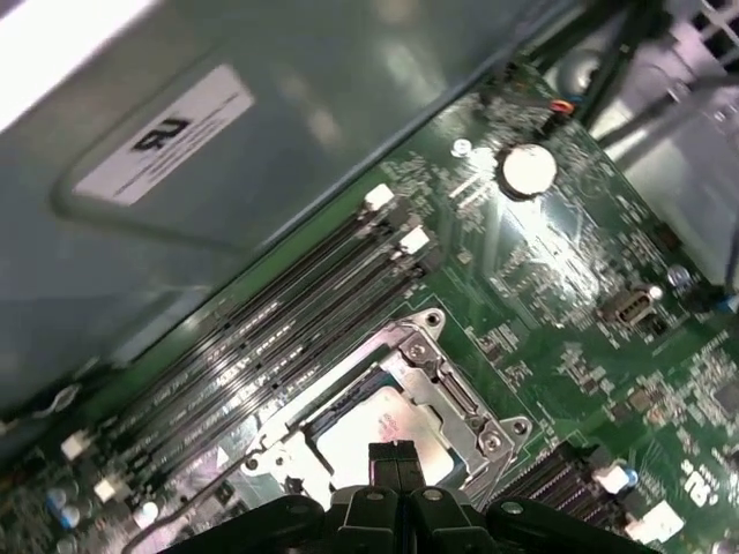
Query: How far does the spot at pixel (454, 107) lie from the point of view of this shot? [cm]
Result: 18.4 cm
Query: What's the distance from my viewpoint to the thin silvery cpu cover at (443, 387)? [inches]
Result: 7.0 in
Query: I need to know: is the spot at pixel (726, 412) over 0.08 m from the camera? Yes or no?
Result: Yes
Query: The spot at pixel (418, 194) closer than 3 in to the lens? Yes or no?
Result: No
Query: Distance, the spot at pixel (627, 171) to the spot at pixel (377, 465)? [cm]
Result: 16.3 cm
